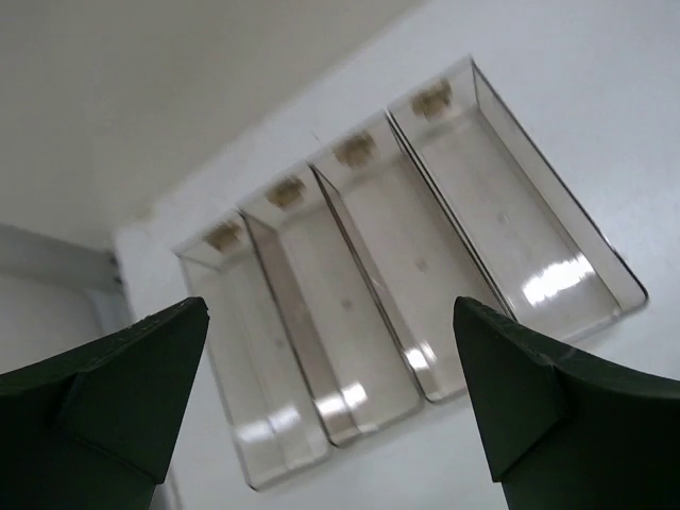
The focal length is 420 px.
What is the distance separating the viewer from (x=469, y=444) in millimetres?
324

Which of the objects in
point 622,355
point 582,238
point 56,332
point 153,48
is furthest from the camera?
point 56,332

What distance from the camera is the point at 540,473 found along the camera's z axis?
0.085 meters

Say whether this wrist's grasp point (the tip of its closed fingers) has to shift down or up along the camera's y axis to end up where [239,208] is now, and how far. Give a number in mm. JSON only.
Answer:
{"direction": "up", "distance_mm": 65}

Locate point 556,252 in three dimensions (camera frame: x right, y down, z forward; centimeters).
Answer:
(17.2, -0.7, 33.4)

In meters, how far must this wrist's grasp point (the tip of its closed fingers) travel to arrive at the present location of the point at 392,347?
0.228

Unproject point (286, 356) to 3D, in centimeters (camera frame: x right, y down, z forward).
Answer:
(-5.5, 9.2, 40.1)

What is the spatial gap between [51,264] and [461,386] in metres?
0.528

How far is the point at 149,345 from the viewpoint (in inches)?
4.29

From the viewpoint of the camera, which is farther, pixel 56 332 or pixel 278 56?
pixel 56 332

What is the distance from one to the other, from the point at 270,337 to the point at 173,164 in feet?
0.775

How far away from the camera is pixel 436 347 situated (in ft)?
1.147

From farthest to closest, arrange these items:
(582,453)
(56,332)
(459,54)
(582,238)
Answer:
(56,332), (459,54), (582,238), (582,453)

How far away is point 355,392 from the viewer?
0.366 metres

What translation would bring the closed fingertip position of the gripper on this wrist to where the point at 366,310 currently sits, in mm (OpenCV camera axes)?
(27, 29, 232)

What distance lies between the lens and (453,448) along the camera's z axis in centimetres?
32.8

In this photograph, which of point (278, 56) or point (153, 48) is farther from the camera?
point (278, 56)

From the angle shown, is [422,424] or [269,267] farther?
[269,267]

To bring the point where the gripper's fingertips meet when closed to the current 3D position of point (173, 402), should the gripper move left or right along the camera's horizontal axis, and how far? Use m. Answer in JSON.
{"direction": "left", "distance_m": 0.045}

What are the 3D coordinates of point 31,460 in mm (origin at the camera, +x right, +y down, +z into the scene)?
(-52, 33, 69)

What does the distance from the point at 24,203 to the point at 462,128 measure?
0.456 m

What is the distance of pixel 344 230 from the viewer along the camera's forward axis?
402 mm

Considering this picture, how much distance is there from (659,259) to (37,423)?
0.373m

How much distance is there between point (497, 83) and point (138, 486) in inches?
16.22

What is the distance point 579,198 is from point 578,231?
0.028 meters

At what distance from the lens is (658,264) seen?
0.306 meters

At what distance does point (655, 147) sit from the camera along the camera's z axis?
0.325 meters
